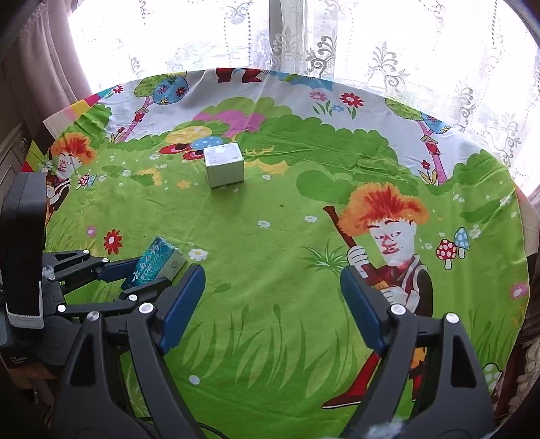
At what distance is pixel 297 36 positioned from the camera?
299 mm

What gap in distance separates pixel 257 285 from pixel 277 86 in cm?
34.1

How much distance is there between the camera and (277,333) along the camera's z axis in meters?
0.156

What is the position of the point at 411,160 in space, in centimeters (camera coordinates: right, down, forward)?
(21.5, -7.6, 26.5)

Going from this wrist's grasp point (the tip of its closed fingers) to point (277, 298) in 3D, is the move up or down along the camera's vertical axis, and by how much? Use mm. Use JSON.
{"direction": "down", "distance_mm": 43}

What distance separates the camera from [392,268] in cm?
18.6

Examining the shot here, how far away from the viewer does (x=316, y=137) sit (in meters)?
0.297

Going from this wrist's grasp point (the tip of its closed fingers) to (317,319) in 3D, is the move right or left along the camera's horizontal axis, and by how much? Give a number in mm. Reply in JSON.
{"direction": "right", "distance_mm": 38}

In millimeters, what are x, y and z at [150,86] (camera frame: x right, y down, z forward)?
(-309, -306, 384)

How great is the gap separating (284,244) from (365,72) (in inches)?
14.46

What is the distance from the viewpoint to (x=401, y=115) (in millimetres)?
302

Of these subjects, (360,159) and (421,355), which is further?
(360,159)

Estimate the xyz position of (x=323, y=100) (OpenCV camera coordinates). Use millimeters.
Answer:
(89, -193, 326)

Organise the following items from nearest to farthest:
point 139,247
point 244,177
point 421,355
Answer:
point 421,355 → point 139,247 → point 244,177

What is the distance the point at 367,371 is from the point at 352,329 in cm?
4.7

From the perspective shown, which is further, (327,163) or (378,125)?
(378,125)

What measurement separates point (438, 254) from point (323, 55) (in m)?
0.386

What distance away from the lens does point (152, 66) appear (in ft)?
1.307

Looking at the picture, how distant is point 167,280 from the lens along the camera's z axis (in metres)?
0.163

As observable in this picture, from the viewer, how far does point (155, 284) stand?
0.148 meters

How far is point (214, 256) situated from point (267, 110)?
0.845 feet

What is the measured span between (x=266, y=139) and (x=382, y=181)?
0.581 ft

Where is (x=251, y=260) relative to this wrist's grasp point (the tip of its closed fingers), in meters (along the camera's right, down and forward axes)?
(-0.023, 0.013, 0.068)

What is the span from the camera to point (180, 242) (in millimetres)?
206

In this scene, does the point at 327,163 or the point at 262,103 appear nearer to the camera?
the point at 327,163

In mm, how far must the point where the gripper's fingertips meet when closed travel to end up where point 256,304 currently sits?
66

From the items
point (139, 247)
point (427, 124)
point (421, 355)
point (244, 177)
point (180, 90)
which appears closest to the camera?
point (421, 355)
